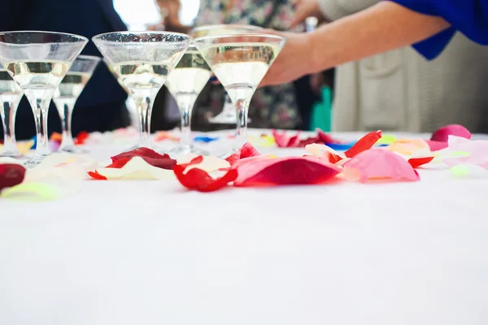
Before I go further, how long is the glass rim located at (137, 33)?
104 mm
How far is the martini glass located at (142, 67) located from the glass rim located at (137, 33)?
42 mm
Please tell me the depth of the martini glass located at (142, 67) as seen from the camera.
789 mm
